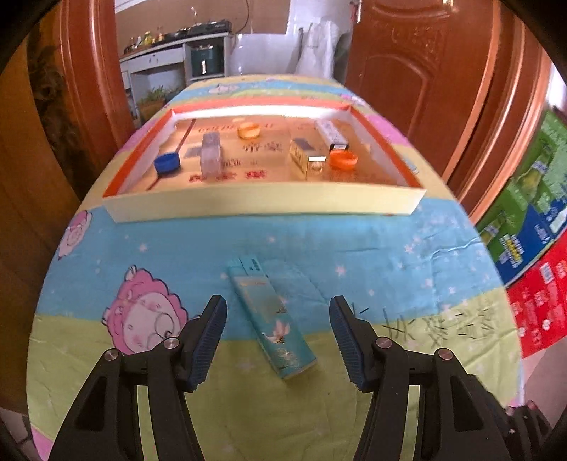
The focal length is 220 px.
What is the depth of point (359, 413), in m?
0.09
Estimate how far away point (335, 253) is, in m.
0.16
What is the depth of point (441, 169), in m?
0.52
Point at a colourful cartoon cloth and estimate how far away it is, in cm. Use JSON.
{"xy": [420, 276], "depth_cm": 15.2}
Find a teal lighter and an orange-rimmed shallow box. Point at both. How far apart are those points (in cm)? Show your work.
Teal lighter: pixel (290, 356), depth ~ 10.9 cm
Orange-rimmed shallow box: pixel (264, 189), depth ~ 15.8 cm
Gap across the image ~ 10.3 cm
Depth gap = 15.8 - 10.9 = 4.9 cm
Total distance = sqrt(gap across the image**2 + depth gap**2) = sqrt(10.3**2 + 4.9**2) = 11.4 cm
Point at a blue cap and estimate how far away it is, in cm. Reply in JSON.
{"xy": [166, 164], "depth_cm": 20.0}
